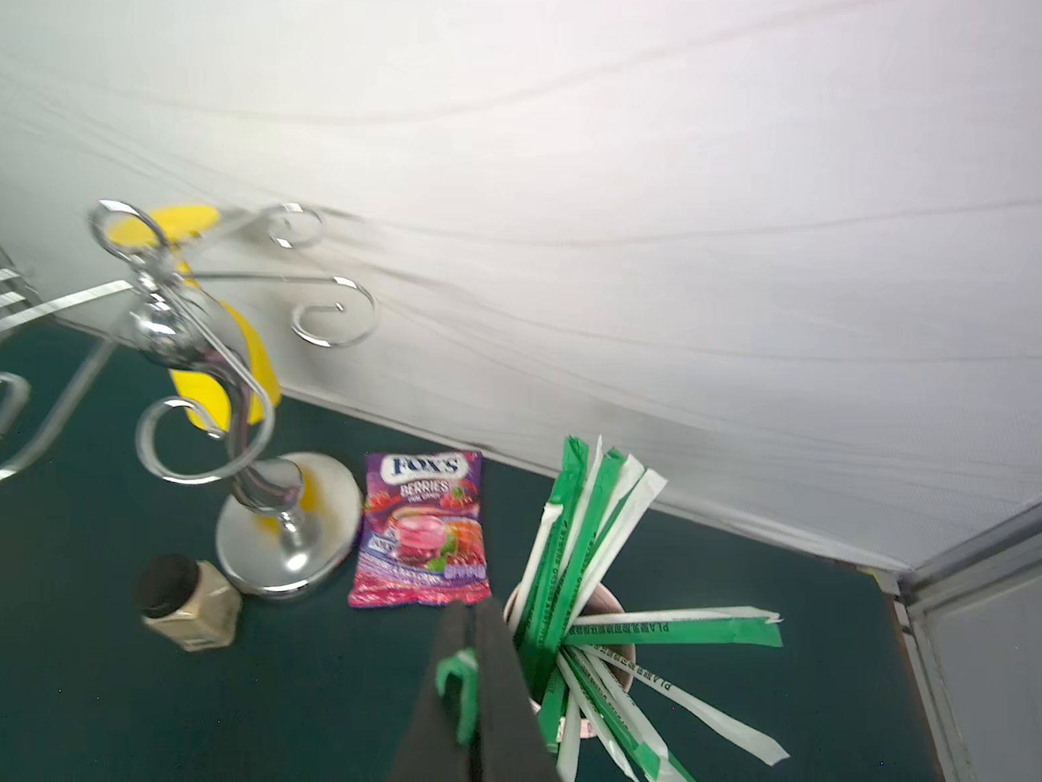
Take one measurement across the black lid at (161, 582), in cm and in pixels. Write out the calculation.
Physical size ≈ 3.9 cm
Edges: (145, 570), (186, 601)
Size in the image = √((186 - 145)² + (601 - 570)²) = 51 px
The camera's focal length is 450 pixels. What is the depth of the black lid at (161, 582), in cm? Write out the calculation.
Depth = focal length · physical size / size in the image = 450 · 3.9 / 51 = 34.4 cm
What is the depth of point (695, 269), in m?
0.330
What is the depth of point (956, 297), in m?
0.290
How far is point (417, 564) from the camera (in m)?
0.441
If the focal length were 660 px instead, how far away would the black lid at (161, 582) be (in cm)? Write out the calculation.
Depth = focal length · physical size / size in the image = 660 · 3.9 / 51 = 50.5 cm
